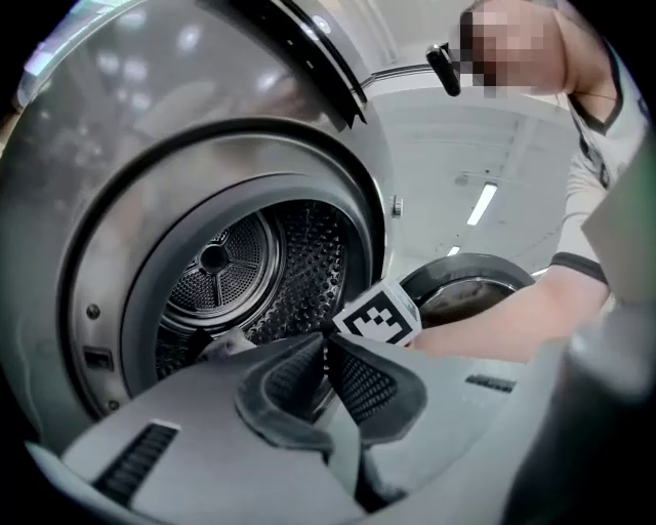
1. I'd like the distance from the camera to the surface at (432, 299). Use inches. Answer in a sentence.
The surface at (432, 299) lies at roughly 11.9 in from the camera.
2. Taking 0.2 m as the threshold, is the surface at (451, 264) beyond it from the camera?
Yes
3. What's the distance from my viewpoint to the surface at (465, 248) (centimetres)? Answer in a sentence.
The surface at (465, 248) appears at a camera distance of 385.0 cm.
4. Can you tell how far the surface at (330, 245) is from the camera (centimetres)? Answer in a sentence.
The surface at (330, 245) is at a depth of 54.4 cm.
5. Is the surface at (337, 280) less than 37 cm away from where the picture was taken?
No
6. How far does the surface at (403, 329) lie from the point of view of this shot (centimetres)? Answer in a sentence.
The depth of the surface at (403, 329) is 14.2 cm.
